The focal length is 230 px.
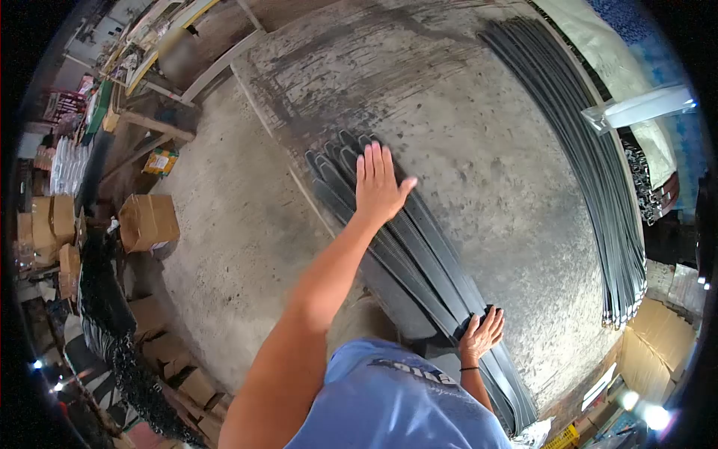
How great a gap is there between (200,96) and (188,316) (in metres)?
1.783

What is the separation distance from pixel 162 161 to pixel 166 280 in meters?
1.036

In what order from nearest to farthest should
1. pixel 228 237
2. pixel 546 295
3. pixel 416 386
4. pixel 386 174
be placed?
pixel 416 386 < pixel 386 174 < pixel 546 295 < pixel 228 237

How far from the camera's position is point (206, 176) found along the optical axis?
4.408 ft

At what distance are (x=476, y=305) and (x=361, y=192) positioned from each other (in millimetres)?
399

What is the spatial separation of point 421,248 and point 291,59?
602 mm

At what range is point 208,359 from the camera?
5.048ft

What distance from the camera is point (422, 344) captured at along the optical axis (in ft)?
1.775

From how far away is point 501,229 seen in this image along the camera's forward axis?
1.685ft

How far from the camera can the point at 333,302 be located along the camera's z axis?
35.9 centimetres

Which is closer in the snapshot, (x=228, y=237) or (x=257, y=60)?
(x=257, y=60)

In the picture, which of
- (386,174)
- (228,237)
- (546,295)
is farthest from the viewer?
(228,237)

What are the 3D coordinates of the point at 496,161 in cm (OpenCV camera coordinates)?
(35.0, -17.2, 50.1)

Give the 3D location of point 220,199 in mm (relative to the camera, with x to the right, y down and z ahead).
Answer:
(-955, -198, 1339)

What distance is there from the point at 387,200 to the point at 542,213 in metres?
0.468

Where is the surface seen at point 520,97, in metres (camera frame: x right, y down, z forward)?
(0.466, -0.385, 0.470)

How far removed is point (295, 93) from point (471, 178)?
1.607 ft

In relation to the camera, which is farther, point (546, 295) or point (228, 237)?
point (228, 237)

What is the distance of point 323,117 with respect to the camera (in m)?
0.500

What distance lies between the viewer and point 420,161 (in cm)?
50.8

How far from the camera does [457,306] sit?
1.671 feet

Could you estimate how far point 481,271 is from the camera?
1.711ft

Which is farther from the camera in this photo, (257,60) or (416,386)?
(257,60)
